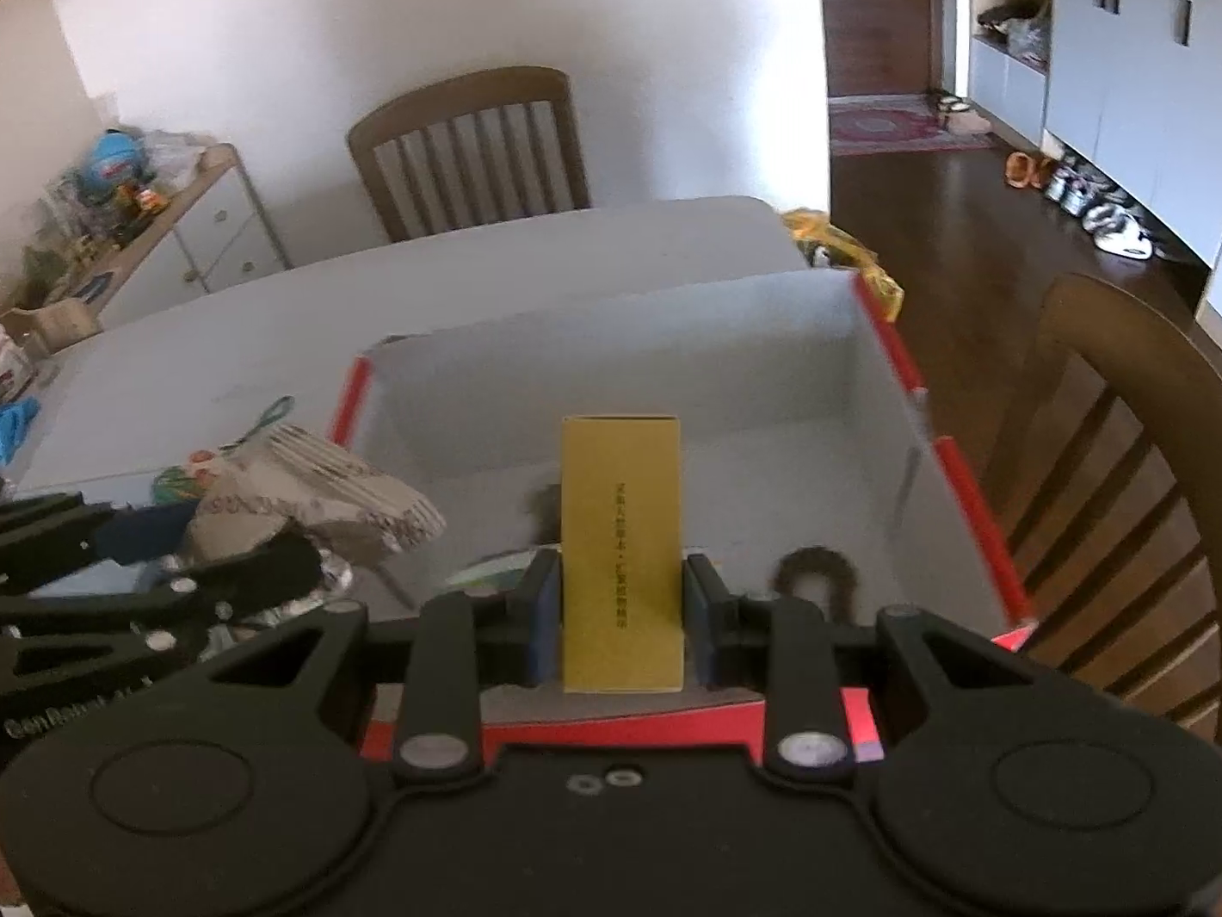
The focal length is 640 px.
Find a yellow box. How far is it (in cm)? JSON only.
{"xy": [622, 465], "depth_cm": 14.7}
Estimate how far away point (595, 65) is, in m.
1.137
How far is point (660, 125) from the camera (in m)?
1.237
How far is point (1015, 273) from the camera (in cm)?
165.5
